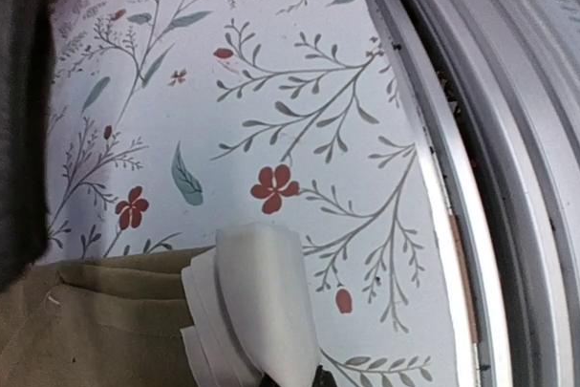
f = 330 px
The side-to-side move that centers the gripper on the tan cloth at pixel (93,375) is 8 cm to the left.
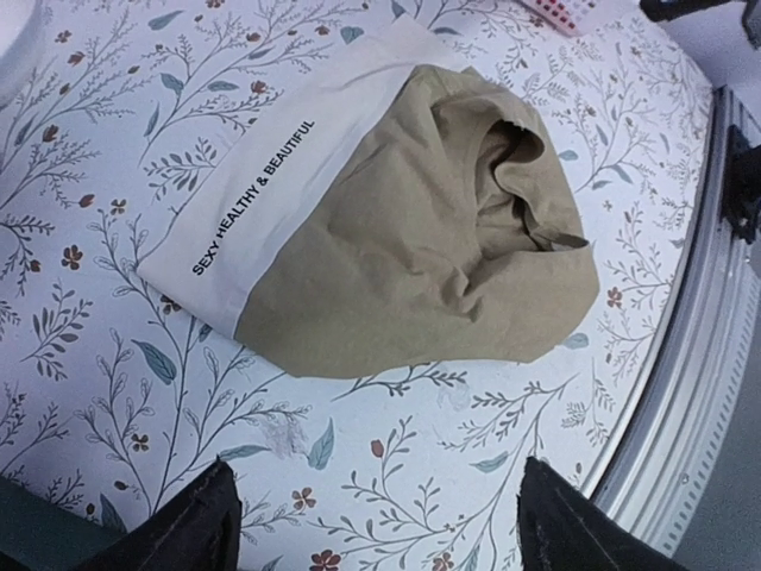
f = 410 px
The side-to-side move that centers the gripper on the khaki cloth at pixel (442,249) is 4 cm to the right.
